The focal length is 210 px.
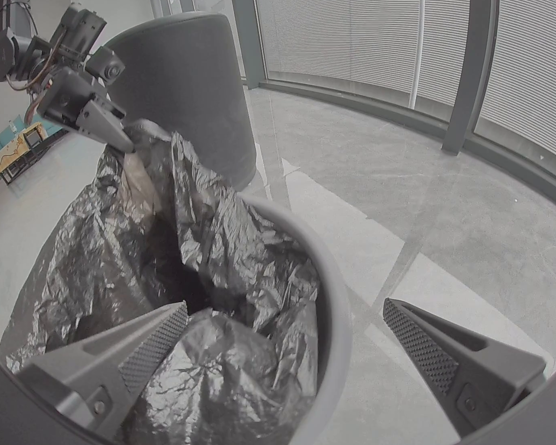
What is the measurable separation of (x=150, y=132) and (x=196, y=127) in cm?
26.2

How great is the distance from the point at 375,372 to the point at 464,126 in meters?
0.74

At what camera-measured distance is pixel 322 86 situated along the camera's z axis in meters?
1.05

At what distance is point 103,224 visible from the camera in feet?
0.48

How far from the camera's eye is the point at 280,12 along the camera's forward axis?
90.9 centimetres

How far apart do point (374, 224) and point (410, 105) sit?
0.67 meters

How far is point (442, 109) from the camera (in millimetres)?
606

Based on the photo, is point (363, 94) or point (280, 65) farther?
point (280, 65)

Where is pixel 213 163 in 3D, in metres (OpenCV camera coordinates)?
(-0.150, -0.134, 0.458)

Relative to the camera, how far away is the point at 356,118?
0.83m

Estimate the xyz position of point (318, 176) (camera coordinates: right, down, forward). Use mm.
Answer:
(116, -129, 576)

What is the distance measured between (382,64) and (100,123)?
101.7cm

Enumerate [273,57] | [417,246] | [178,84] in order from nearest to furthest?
[178,84]
[417,246]
[273,57]

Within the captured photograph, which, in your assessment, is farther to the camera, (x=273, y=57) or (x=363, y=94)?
(x=273, y=57)

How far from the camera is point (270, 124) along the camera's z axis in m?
0.89

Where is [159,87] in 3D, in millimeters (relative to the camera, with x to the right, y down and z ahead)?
(-222, -241, 303)

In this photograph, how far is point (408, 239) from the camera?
0.39 metres

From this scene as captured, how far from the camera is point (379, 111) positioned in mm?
801

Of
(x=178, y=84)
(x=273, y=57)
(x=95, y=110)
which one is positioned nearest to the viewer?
(x=95, y=110)

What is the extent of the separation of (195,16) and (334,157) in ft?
1.75

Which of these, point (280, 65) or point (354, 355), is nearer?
point (354, 355)

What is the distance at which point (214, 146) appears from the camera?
1.419 ft

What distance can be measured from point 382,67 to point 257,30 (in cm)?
105.4
